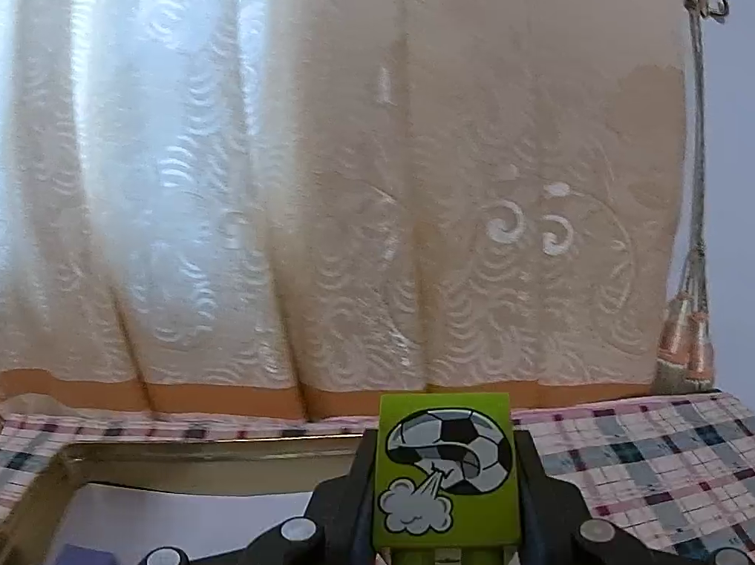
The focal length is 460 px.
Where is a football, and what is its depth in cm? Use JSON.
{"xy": [448, 470], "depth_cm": 9.6}
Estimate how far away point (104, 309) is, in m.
0.298
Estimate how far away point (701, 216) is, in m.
0.379
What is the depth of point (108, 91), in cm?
23.5
